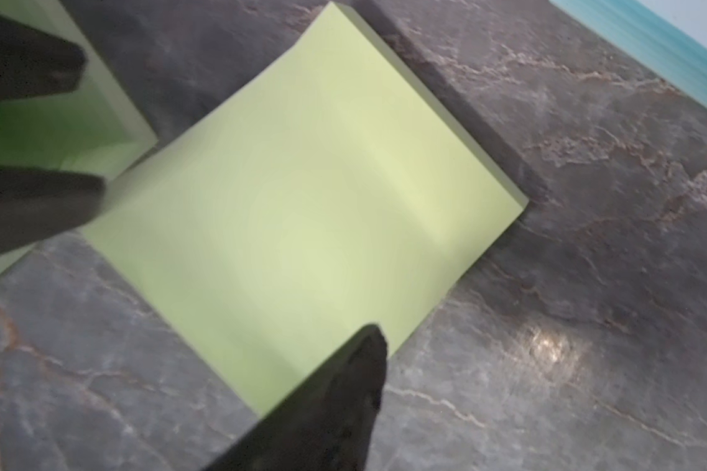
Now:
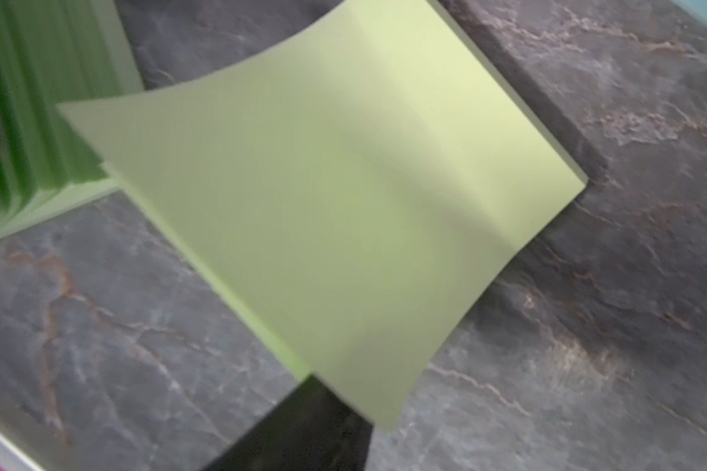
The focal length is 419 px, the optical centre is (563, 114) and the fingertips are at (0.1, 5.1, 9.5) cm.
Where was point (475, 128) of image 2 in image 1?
[421, 160]
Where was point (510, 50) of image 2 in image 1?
[453, 84]
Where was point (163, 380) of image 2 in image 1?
[116, 425]
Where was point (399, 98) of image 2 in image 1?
[348, 134]
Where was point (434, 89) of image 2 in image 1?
[381, 124]
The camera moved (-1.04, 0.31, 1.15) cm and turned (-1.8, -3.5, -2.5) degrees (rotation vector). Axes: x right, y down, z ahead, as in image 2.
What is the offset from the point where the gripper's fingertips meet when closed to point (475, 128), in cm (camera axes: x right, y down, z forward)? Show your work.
Same point in image 1: (421, 160)
Lens distortion: small
Without the rotation = (421, 160) rotated by (1.8, 3.5, 2.5) degrees = (448, 140)
Parallax in x = 448 - 475 = -27 px
Pixels from centre = 448 - 563 = -115 px
Depth = (focal length × move right - pixels from centre × move ahead) / parallax = (419 × (-1.04) - (-115) × 1.15) / (-27) = (-435.76 - (-132.25)) / (-27) = -303.51 / (-27) = 11.2 cm
Right of the camera = (x - centre x) × depth / focal length = (475 - 563) × 11.2 / 419 = -2.4 cm
Down from the camera = (y - centre y) × depth / focal length = (128 - 114) × 11.2 / 419 = 0.4 cm
Offset = (right, down, depth) - fingertips = (-2.4, 0.4, 11.2) - (0.1, 5.1, 9.5) = (-2.5, -4.7, 1.7) cm
Would closing now pinch that exact spot? no
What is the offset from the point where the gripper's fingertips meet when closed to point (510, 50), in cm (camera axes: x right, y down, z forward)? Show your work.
Same point in image 1: (453, 84)
Lens distortion: small
Without the rotation = (453, 84) rotated by (1.8, 3.5, 2.5) degrees = (481, 67)
Parallax in x = 481 - 510 = -29 px
Pixels from centre = 481 - 563 = -82 px
Depth = (focal length × move right - pixels from centre × move ahead) / parallax = (419 × (-1.04) - (-82) × 1.15) / (-29) = (-435.76 - (-94.3)) / (-29) = -341.46 / (-29) = 11.8 cm
Right of the camera = (x - centre x) × depth / focal length = (510 - 563) × 11.8 / 419 = -1.5 cm
Down from the camera = (y - centre y) × depth / focal length = (50 - 114) × 11.8 / 419 = -1.8 cm
Offset = (right, down, depth) - fingertips = (-1.5, -1.8, 11.8) - (0.1, 5.1, 9.5) = (-1.6, -6.9, 2.3) cm
Would closing now pinch that exact spot? no
